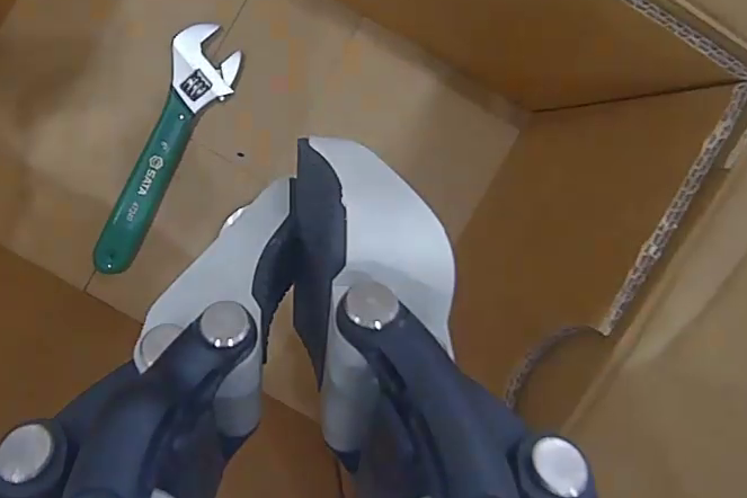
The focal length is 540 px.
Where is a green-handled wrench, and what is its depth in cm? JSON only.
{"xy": [196, 83], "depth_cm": 30.6}
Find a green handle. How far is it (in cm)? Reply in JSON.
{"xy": [126, 228], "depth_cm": 31.1}
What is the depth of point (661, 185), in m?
0.17
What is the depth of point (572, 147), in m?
0.24
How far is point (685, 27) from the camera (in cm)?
15.7
